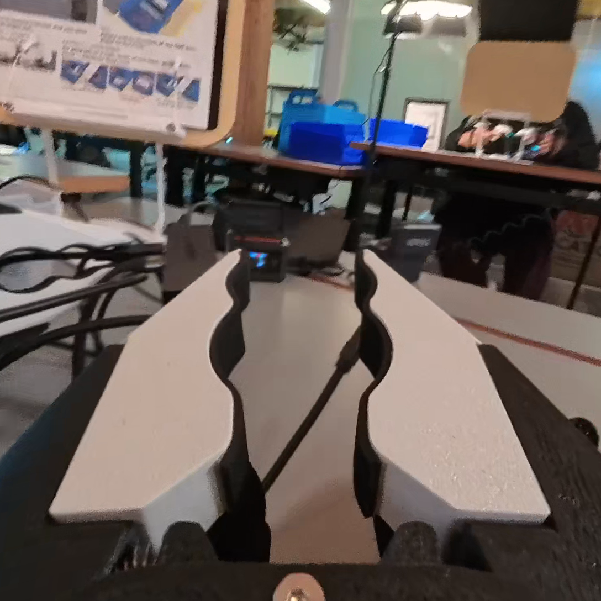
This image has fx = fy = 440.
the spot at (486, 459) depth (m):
0.071
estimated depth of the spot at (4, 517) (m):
0.064
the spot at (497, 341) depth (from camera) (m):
0.473
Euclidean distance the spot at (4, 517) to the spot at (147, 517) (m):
0.020
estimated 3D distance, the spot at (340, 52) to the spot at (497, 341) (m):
4.098
